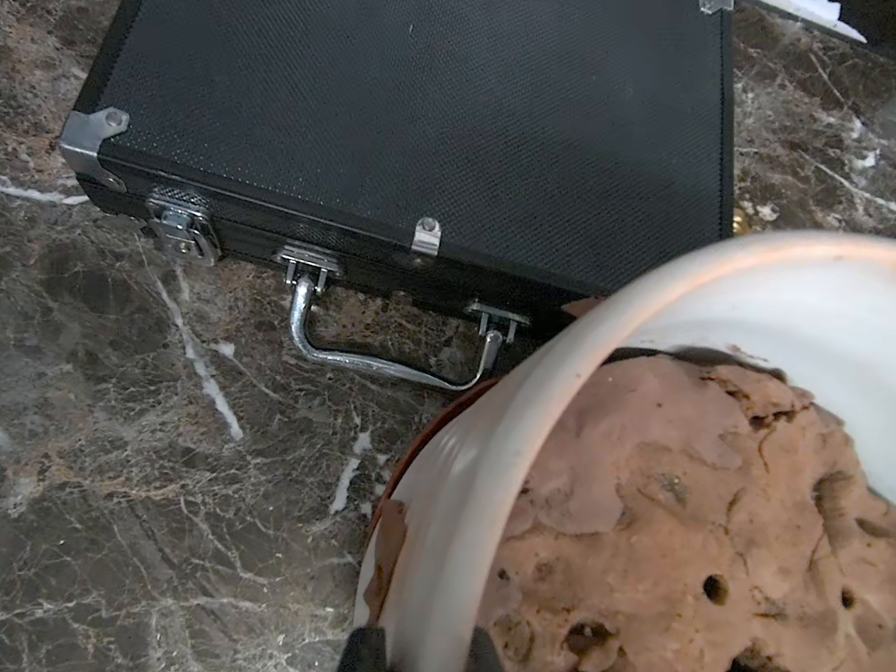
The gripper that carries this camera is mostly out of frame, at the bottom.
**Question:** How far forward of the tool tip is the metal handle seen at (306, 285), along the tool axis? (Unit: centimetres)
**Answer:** 17.1 cm

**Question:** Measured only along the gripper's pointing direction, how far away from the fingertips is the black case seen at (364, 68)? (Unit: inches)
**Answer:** 8.1 in

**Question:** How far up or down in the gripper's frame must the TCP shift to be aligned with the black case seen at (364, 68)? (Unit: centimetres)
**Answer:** up by 8.9 cm

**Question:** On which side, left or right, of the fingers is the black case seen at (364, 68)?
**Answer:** left

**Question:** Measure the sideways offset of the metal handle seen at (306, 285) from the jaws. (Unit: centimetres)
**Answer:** left by 5.3 cm

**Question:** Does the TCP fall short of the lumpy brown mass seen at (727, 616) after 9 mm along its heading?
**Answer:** yes

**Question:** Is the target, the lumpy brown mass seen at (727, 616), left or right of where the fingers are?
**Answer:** right

